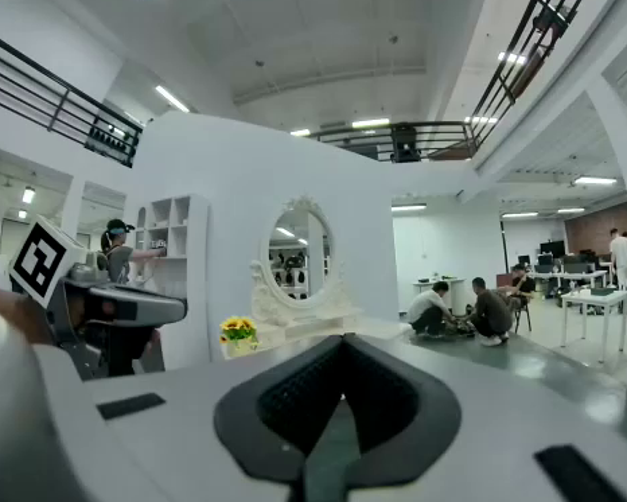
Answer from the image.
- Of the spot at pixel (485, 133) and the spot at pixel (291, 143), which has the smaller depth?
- The spot at pixel (291, 143)
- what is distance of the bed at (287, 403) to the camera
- No bed in view, so I can't say.
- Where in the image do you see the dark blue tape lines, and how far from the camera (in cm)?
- I don't see any dark blue tape lines in this image.
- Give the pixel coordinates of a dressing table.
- (312, 329)
